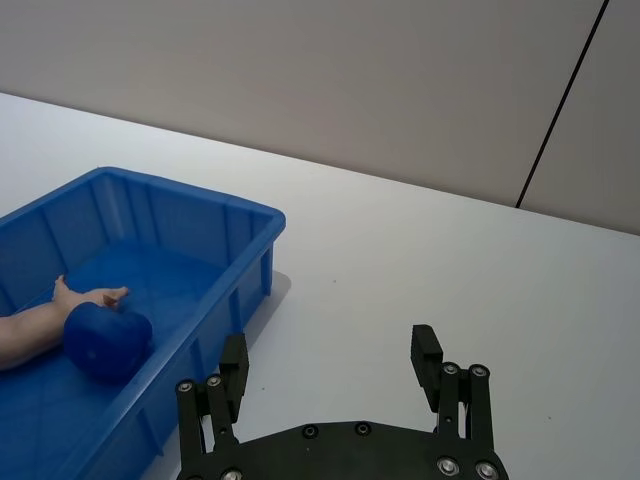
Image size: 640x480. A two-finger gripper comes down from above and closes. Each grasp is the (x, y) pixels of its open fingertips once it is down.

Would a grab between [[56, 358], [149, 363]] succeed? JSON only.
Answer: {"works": true}

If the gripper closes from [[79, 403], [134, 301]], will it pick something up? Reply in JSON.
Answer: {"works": false, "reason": "blocked"}

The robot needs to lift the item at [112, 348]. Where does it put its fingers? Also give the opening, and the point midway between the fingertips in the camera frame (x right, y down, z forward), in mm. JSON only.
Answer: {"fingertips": [[89, 392], [133, 309]], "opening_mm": 67, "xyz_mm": [-138, 72, 264]}

